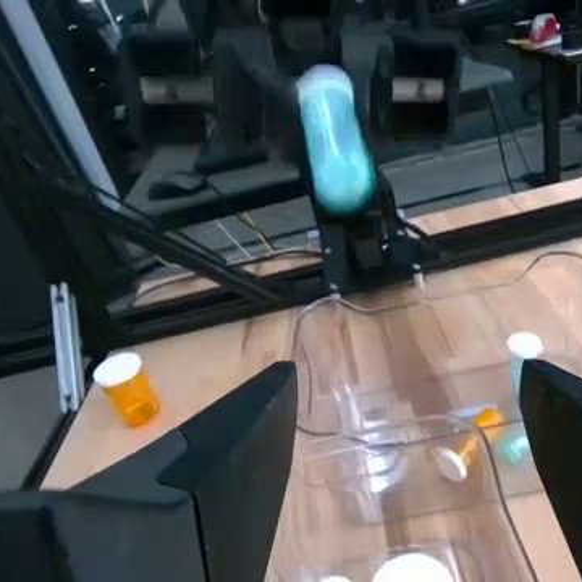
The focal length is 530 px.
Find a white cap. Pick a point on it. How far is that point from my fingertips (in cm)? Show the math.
Where the fingertips would meet: pixel (416, 381), depth ≈ 10.9 cm
White cap: pixel (117, 371), depth ≈ 52.7 cm
Forward = object depth − fingertip depth = 52.7 − 10.9 = 41.8 cm
Right of the fingertips ≈ -26.1 cm
Down from the fingertips ≈ 6.1 cm
Straight-line distance = √(forward² + right² + down²) = √(41.8² + (-26.1)² + 6.1²) = 49.7 cm
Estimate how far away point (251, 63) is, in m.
0.27
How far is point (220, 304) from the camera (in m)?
0.69
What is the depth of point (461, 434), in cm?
44.0
